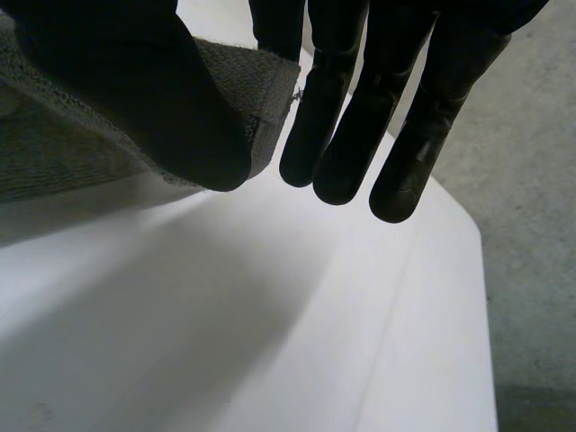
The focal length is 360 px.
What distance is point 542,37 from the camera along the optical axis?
0.53m

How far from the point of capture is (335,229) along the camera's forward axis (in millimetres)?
327

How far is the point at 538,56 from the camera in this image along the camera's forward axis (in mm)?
537

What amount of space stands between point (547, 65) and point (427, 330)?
0.48m

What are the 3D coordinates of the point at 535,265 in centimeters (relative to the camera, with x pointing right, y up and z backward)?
(47.1, -9.9, -65.9)

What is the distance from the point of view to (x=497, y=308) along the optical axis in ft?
2.38

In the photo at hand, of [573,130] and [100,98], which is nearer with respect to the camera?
[100,98]

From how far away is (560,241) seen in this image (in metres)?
0.62

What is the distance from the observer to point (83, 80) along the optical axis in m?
0.06

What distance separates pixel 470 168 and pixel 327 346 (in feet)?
1.77

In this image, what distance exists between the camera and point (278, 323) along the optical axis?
0.22 meters

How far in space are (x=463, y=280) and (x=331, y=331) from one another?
28.9 cm

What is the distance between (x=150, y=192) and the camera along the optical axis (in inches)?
8.57

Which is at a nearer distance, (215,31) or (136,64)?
(136,64)

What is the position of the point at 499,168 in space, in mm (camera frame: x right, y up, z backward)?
(378, 78, -621)

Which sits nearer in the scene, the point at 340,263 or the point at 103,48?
the point at 103,48

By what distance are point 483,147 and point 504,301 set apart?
32.3cm

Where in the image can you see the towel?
[256,85]
